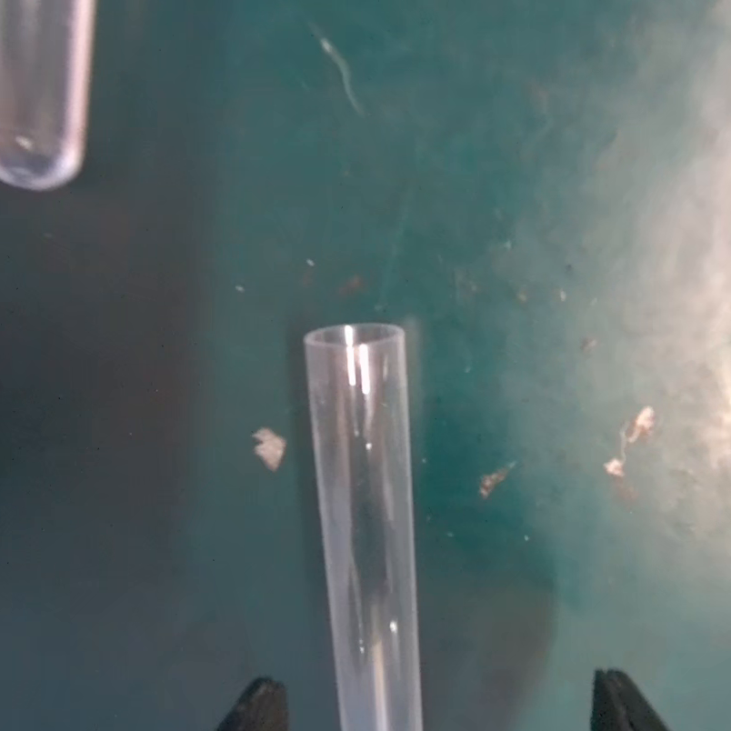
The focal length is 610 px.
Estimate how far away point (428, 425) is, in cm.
10.3
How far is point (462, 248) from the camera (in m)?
0.096
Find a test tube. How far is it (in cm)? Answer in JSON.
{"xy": [354, 356], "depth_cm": 9.9}
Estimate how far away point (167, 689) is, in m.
0.120
